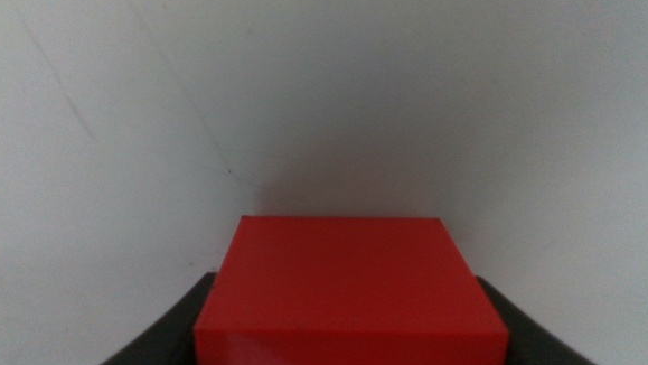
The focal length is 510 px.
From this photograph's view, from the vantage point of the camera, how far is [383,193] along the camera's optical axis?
0.132 meters

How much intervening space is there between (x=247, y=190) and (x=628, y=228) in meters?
0.102

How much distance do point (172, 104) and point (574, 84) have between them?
97 mm

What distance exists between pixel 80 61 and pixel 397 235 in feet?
0.281

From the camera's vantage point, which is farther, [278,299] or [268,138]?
[268,138]

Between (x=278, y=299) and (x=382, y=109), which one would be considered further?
(x=382, y=109)

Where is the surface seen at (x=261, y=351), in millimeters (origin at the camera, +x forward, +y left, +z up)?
(85, 11, -28)

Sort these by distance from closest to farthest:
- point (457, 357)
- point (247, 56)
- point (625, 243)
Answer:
1. point (457, 357)
2. point (247, 56)
3. point (625, 243)

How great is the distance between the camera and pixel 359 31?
0.119 meters

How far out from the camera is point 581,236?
0.454 feet

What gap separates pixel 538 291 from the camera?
0.144m

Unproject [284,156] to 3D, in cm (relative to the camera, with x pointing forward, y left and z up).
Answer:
(12.8, 1.0, 0.7)

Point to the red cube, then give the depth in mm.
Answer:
[351, 308], 91 mm

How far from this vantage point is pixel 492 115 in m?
0.127

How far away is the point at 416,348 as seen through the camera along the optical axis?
86 millimetres

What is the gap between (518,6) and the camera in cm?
11.8

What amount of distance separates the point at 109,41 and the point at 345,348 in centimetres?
8.7

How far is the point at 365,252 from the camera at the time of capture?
11.2 centimetres
